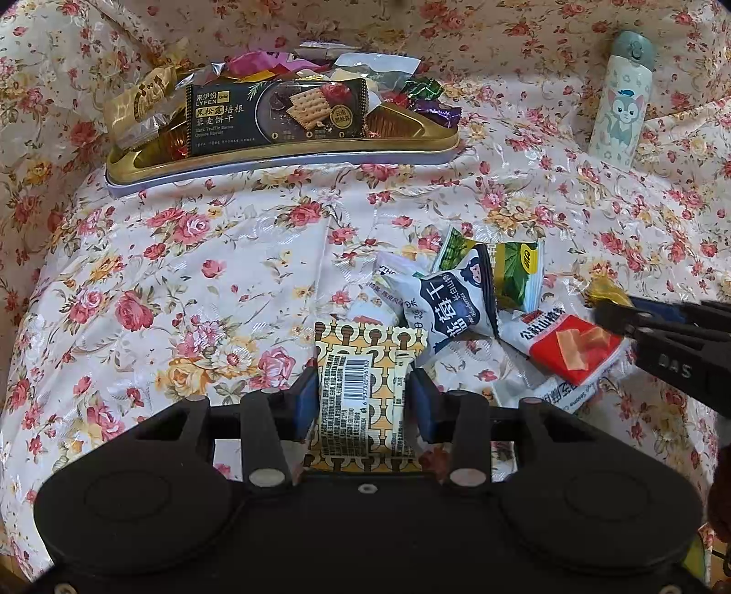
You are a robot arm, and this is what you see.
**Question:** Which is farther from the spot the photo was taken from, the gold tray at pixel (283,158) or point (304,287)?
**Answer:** the gold tray at pixel (283,158)

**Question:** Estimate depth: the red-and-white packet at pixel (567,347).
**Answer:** about 15.5 cm

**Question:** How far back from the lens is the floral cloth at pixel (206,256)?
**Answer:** about 20.1 cm

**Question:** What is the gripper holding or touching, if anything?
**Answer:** a yellow-and-brown patterned packet

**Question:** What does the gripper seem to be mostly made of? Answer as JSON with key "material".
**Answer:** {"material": "plastic"}

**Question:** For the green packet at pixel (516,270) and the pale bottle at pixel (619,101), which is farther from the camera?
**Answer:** the pale bottle

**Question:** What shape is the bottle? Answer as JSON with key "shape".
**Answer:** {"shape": "cylindrical"}

